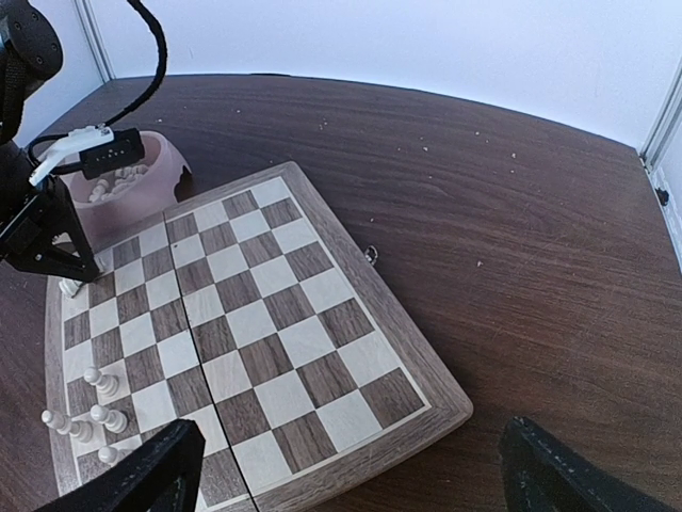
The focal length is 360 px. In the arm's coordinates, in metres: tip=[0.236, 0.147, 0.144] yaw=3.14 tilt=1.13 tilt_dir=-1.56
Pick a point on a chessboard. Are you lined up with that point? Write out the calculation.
Chessboard: pixel (238, 315)
Spot straight below the gripper: (361, 479)
Gap right in the picture ≈ -0.085 m
Gap up in the picture ≈ 0.111 m
Picture right, in the arm's axes = (cos(yaw), sin(yaw)) = (cos(3.14), sin(3.14)) = (-1.000, 0.002)
Picture up, in the arm's axes = (-sin(yaw), cos(yaw)) = (-0.002, -1.000)
Move = gap right × picture right + gap up × picture up = -0.085 × (-1.000, 0.002) + 0.111 × (-0.002, -1.000) = (0.085, -0.111) m
Goal = tip + move = (0.236, 0.147) + (0.085, -0.111) = (0.321, 0.036) m
Distance to move = √(0.085² + (-0.111)²) = 0.140 m
Lined up (within 0.02 m)? 0.140 ≥ 0.02, so no
